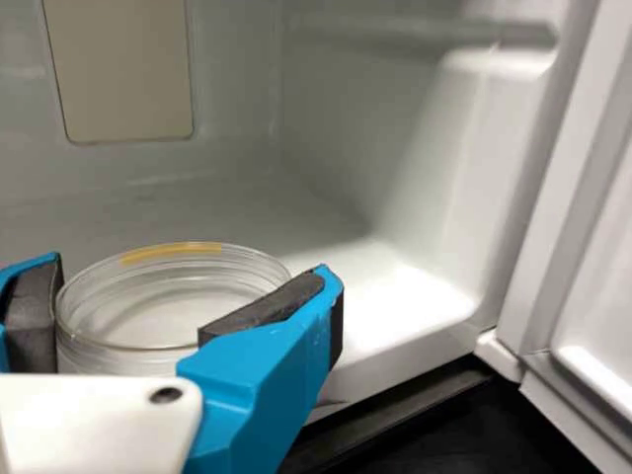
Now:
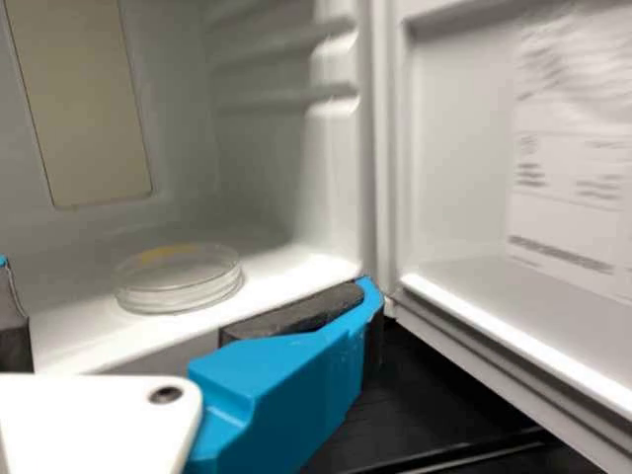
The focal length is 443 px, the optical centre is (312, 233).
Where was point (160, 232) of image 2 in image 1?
[196, 186]
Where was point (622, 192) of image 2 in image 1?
out of view
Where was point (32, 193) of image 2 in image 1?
[41, 119]
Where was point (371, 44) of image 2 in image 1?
out of view
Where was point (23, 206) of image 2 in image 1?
[29, 135]
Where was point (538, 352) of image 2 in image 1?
out of view
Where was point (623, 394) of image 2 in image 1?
out of view
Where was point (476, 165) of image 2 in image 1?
out of view
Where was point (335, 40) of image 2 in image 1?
out of view
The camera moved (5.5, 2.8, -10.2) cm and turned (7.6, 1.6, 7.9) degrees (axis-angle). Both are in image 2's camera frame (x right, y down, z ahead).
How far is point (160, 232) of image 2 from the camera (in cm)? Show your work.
Match in image 1: (196, 186)
Lens distortion: small
With the camera's turn undone = (196, 186) rotated by (-7.6, -1.6, -7.9) degrees = (182, 262)
Disparity in y = 262 - 232 = 30 px
Pixels from centre = 262 - 233 = 29 px
Depth = (focal length * move down - pixels from centre * move ahead) / disparity = (443 * 2.8 - 29 * (-10.2)) / 30 = (1240.4 - (-295.8)) / 30 = 1536.2 / 30 = 51.2 cm
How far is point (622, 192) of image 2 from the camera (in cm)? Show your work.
Match in image 1: out of view, so can't triangulate
Depth ~ 17.0 cm
